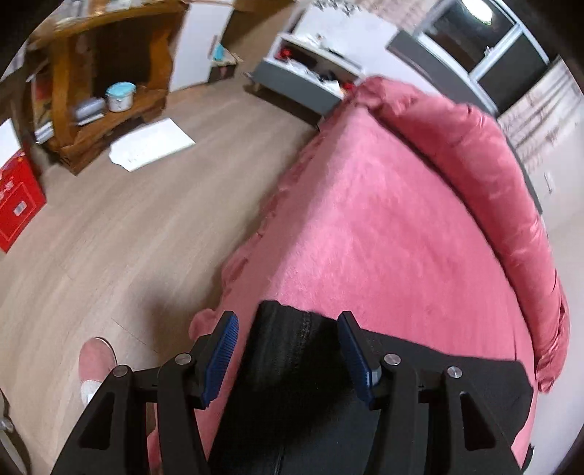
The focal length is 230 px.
What's the depth of point column 162, row 356 in this frame? [centimetres] Leave out the unit.

43.2

From where the camera is, is the wooden shelf at pixel column 137, row 108 the more distant one compared to the pants at pixel column 292, row 420? Reply YES or NO.

YES

What's the extra depth of point column 255, row 206 beyond point column 428, row 300? [centimetres] Leave out the unit.

55.8

